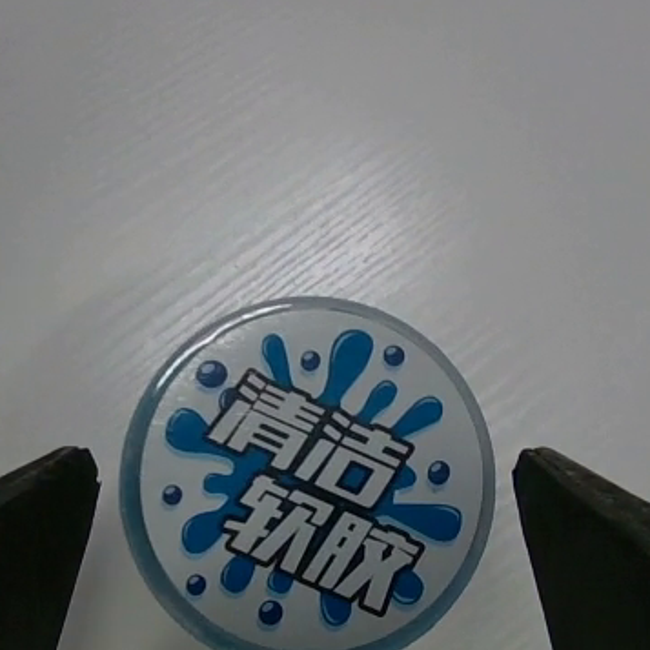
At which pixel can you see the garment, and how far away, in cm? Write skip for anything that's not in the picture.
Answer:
skip
